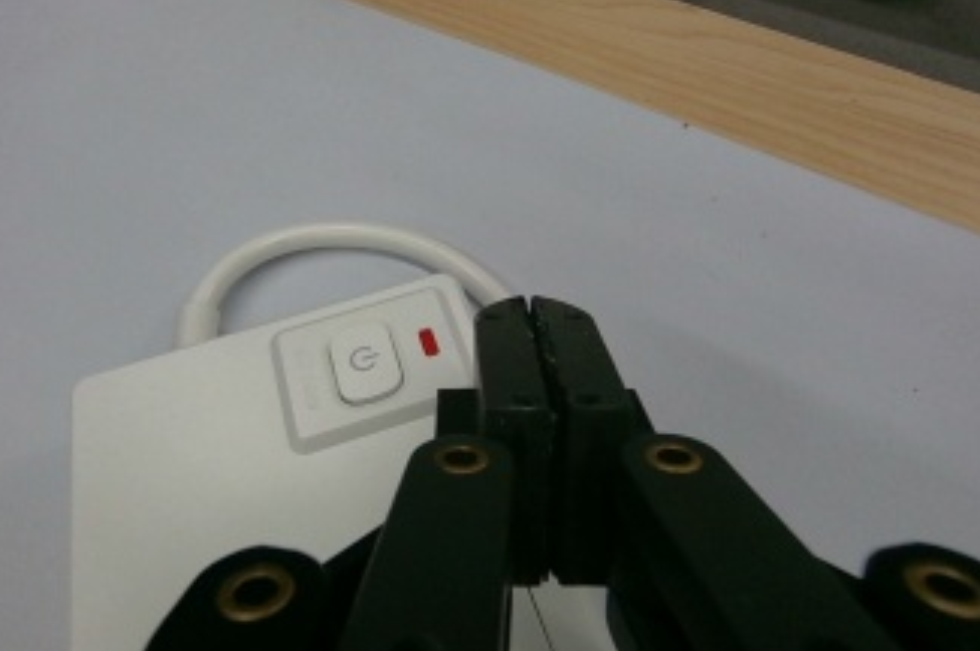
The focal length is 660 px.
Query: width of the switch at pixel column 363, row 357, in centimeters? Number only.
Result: 1.3
